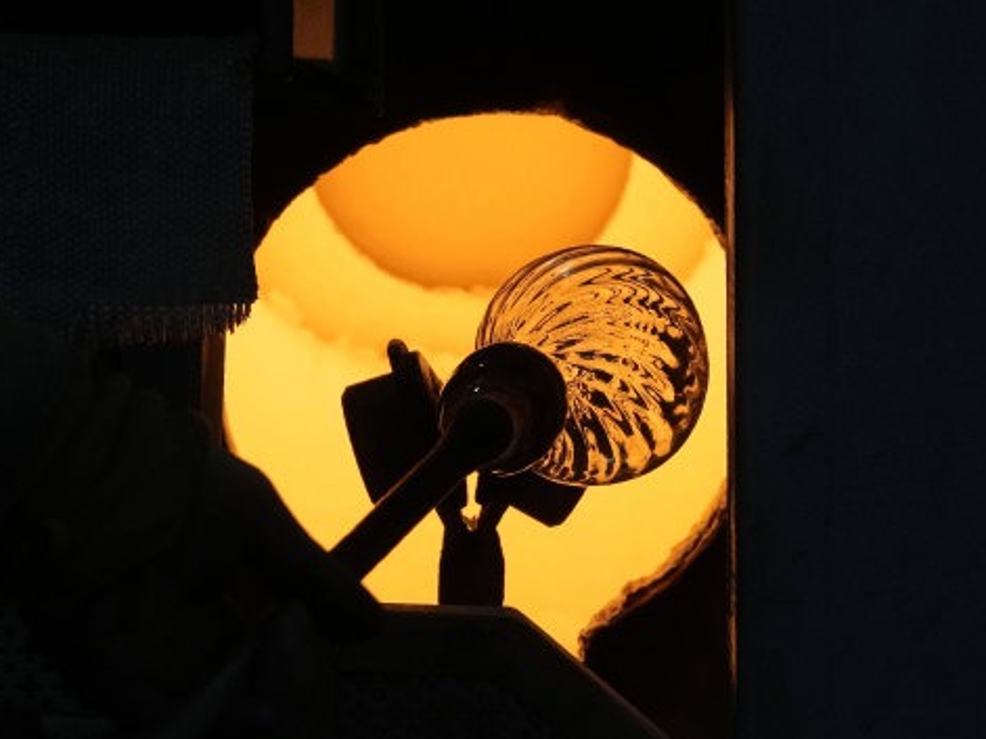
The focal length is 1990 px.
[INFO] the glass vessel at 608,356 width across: 140 millimetres
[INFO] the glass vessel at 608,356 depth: 1174 millimetres
